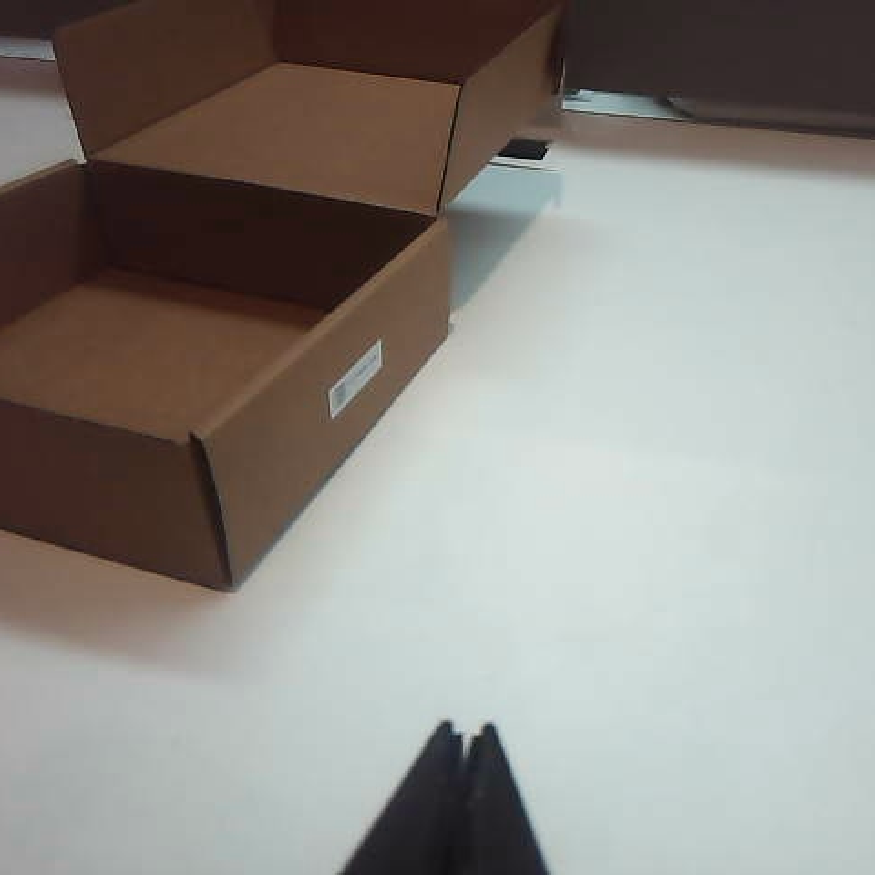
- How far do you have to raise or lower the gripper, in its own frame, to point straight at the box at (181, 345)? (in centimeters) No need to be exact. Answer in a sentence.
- For the arm to point straight at the box at (181, 345), its up/down shift in the tool frame is 8 centimeters down.
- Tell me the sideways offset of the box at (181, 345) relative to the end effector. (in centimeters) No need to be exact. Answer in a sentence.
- To be in line with the box at (181, 345), the fingertips should slide 16 centimeters left.
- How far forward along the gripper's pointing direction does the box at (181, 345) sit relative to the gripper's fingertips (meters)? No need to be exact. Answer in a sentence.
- The box at (181, 345) lies ahead of the gripper tips, along the gripper axis, by 0.28 meters.
